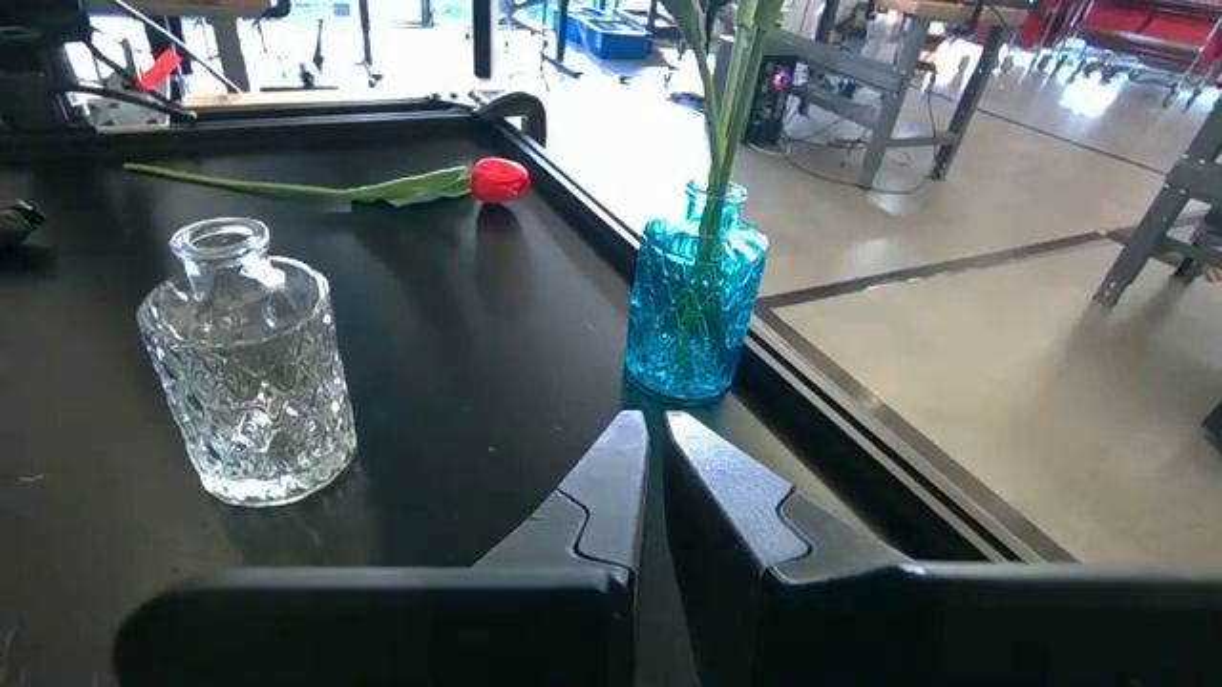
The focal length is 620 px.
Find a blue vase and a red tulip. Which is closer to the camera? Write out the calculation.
Blue vase: pixel (697, 275), depth ≈ 29.4 cm
Red tulip: pixel (499, 174), depth ≈ 48.6 cm
Depths: 29.4 < 48.6
Answer: blue vase
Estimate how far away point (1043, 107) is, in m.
4.51
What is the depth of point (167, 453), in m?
0.27
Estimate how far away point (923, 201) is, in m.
2.93
